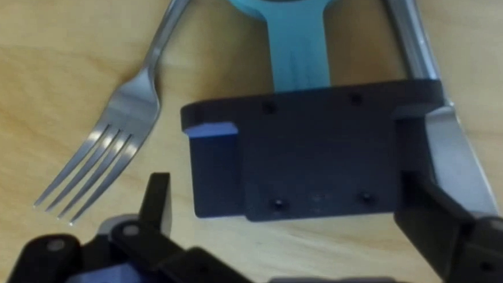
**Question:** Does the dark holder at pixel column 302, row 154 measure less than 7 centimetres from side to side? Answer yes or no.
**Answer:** Yes.

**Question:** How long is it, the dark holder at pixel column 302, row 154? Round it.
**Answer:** I'd guess 9 centimetres.

